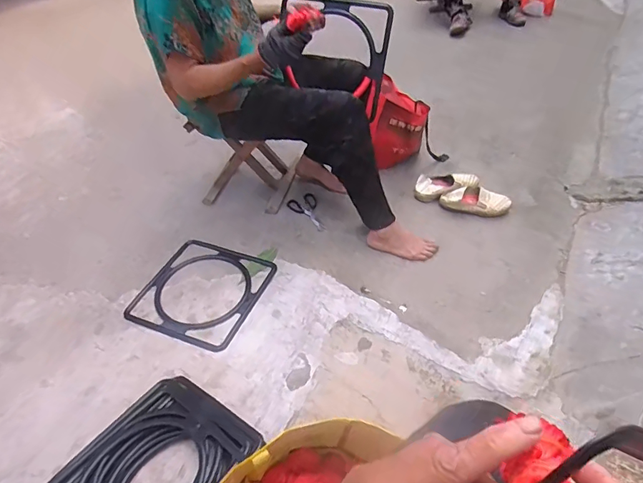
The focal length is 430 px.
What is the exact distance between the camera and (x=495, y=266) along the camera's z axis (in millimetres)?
1267

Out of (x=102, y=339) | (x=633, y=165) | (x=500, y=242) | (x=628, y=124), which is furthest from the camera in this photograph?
(x=628, y=124)

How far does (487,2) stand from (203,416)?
8.633ft

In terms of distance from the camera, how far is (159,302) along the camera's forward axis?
1199mm

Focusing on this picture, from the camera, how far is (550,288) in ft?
4.092

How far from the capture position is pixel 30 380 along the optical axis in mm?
1055

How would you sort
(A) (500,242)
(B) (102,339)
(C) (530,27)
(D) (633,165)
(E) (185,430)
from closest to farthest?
(E) (185,430)
(B) (102,339)
(A) (500,242)
(D) (633,165)
(C) (530,27)

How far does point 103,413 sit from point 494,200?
4.074ft

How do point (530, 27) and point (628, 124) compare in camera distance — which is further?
point (530, 27)

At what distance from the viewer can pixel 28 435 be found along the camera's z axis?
39.79 inches

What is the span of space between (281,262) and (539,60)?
1.892 metres

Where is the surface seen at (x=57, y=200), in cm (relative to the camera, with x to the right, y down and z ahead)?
(-88.3, -13.7, 145.3)

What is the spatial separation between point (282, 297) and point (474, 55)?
1.816m

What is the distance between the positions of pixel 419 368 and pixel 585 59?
2094mm

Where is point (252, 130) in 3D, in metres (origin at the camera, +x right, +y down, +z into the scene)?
(-0.199, -0.319, 1.252)

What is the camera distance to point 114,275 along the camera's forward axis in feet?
4.200

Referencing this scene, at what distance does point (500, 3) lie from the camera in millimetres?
2445

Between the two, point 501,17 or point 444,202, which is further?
point 501,17

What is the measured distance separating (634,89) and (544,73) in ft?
1.357

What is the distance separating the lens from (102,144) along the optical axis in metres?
1.682

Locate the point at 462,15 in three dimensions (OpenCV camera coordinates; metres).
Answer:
(0.752, -1.204, 2.309)

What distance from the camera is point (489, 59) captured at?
7.452 ft

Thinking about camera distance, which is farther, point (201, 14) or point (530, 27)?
point (530, 27)
